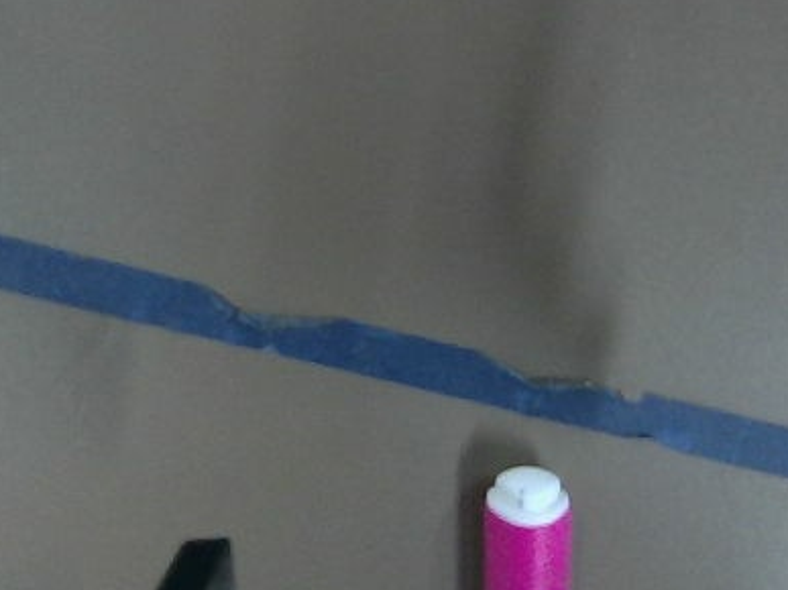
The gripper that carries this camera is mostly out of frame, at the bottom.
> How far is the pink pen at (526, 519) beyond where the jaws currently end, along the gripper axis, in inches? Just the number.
0.4
